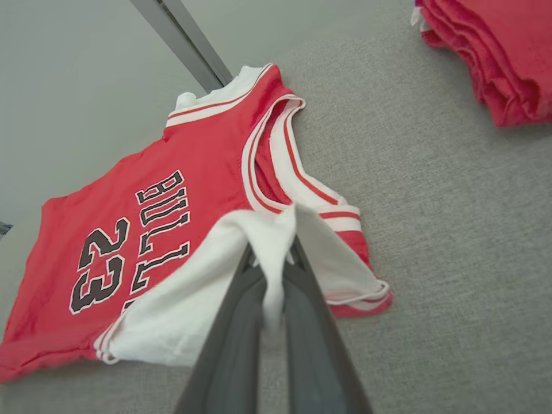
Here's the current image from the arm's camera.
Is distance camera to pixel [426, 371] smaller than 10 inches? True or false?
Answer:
true
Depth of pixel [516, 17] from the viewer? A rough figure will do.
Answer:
6 inches
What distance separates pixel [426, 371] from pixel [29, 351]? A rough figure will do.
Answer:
12 inches
